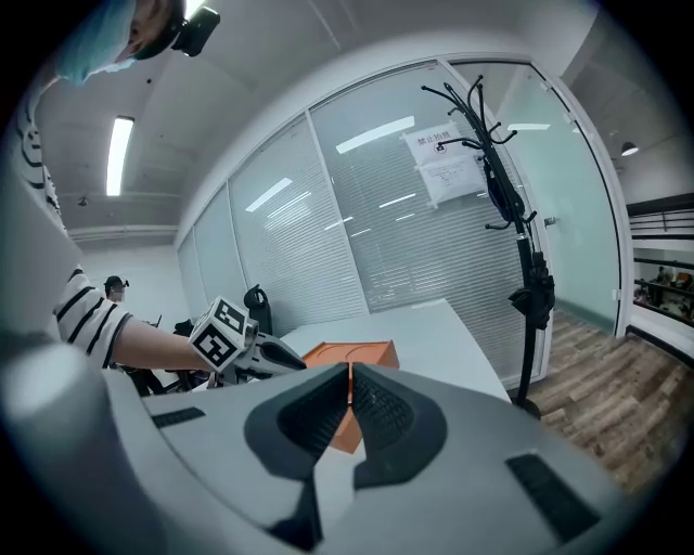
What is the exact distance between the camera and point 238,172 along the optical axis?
4.294ft

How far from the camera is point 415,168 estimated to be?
775mm

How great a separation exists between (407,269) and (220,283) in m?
1.938

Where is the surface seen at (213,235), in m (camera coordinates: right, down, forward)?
(-1.596, -0.521, 1.565)

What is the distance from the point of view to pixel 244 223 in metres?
1.320

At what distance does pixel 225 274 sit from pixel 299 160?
1384mm

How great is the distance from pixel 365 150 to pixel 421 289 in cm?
91.4

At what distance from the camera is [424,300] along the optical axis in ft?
2.862

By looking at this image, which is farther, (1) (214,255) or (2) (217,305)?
(1) (214,255)

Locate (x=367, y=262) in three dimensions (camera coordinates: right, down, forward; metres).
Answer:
(0.108, -0.102, 0.966)

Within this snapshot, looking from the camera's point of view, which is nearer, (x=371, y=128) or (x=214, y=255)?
(x=371, y=128)

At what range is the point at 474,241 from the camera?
0.728 meters

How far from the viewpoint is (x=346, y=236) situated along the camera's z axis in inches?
38.63

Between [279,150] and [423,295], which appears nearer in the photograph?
[423,295]

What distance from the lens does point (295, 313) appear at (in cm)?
122.0

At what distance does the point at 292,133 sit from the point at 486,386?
1767 mm

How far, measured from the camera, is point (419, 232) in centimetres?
83.2

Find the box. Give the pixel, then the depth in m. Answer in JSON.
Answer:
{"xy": [352, 352], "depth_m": 0.412}
